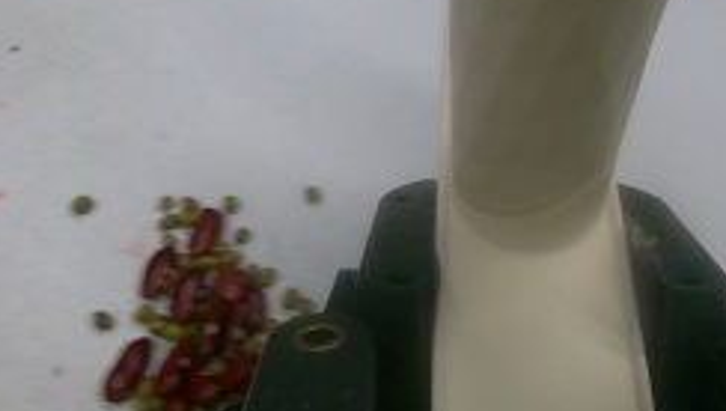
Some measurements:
Question: Camera distance of the spot at 525,266 in inches? Number only.
Answer: 3.5

Question: Between the spot at 391,120 and the spot at 584,388, what's the distance in inches? Number only.
Answer: 6.2

Question: the spot at 584,388 further than 1 inch from cam
(yes/no)
Answer: Yes

Question: Estimate the distance between the camera and the spot at 296,165. (in inches) Number only.
Answer: 8.2

